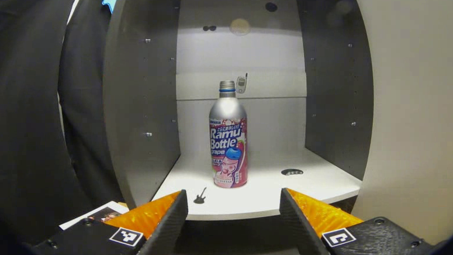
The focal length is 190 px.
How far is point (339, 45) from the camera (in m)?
0.319
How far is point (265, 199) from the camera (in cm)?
24.3
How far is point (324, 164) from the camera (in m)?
0.360
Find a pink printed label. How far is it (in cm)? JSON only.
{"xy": [227, 128], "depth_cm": 27.9}
